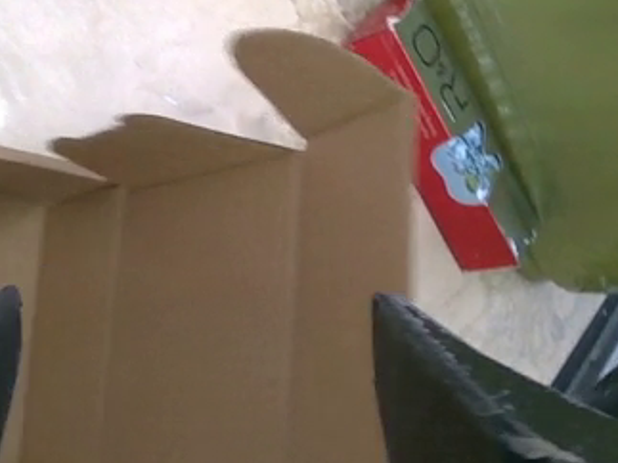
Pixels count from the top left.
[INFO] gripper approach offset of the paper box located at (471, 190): 9.1 in.
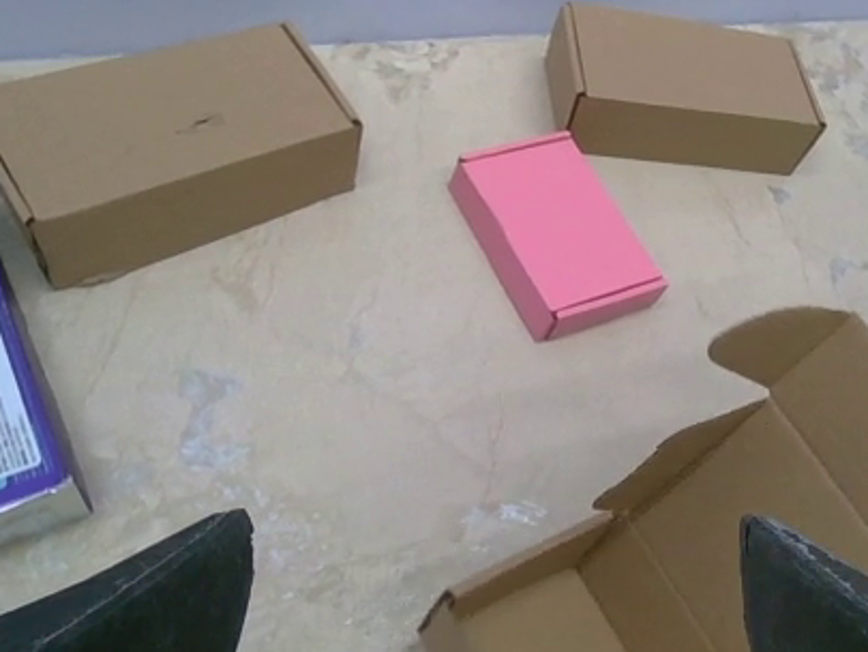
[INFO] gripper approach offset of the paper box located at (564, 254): 12.3 in.
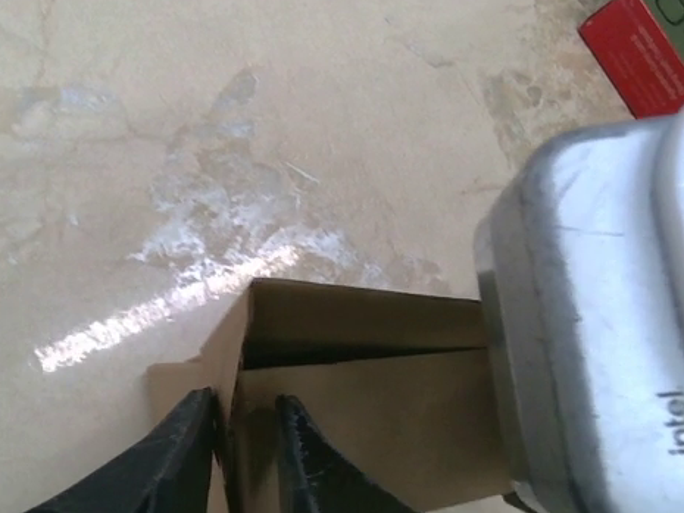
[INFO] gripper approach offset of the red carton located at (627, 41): 11.6 in.
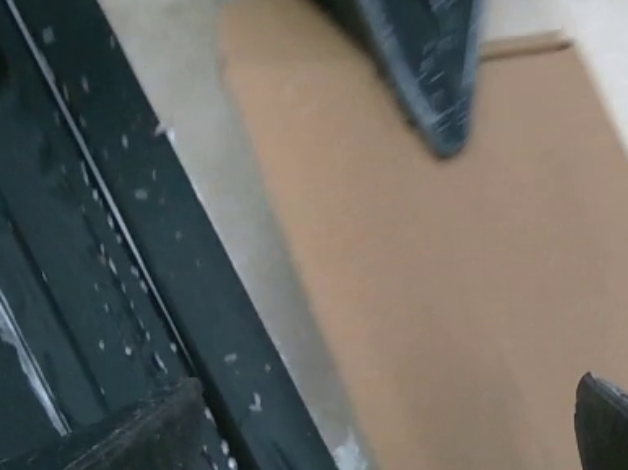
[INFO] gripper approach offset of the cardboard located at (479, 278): 1.7 in.
